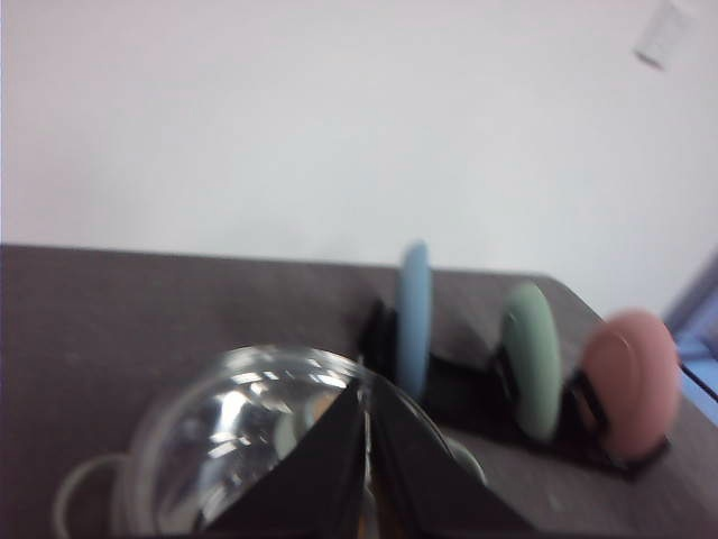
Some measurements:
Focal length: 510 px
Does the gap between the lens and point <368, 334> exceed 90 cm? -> no
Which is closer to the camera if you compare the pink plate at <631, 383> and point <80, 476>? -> point <80, 476>
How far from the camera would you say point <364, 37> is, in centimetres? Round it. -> 68 cm
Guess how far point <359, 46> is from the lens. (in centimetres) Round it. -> 68 cm
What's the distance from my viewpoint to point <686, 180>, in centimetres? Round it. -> 119 cm
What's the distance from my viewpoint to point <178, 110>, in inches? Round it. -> 25 in
